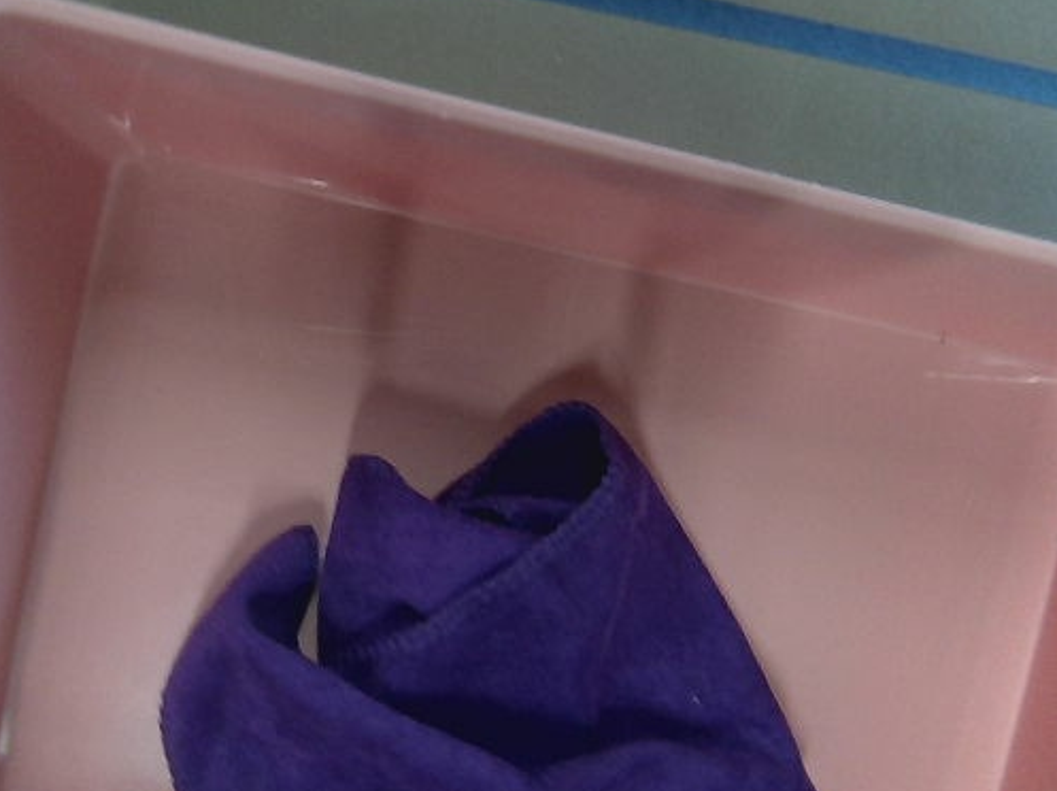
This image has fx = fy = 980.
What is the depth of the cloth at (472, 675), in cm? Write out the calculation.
Actual size ≈ 16.3 cm
Opposite edges: (166, 740), (734, 620)
Size in pixels = √((734 − 166)² + (740 − 620)²) = 581 px
Depth = focal length × actual size ÷ size in pixels = 980 × 16.3 ÷ 581 = 27.5 cm
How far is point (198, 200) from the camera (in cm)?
27.9
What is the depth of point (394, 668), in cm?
25.4
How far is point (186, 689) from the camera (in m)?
0.26
